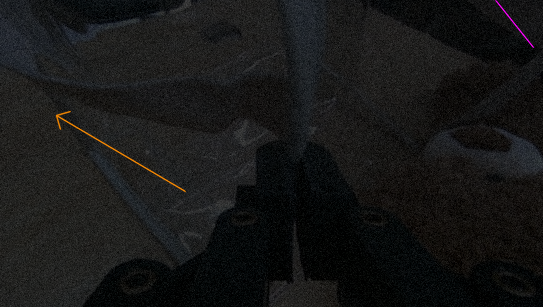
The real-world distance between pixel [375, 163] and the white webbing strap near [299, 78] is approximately 24.3 centimetres.
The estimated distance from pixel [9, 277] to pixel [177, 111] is 19.2 centimetres.
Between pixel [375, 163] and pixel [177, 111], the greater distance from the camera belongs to pixel [375, 163].
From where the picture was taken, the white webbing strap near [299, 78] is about 9.1 centimetres away.
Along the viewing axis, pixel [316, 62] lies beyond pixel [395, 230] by 2.4 centimetres.
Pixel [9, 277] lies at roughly 20.0 centimetres from the camera.
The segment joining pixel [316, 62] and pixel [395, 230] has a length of 5.1 centimetres.
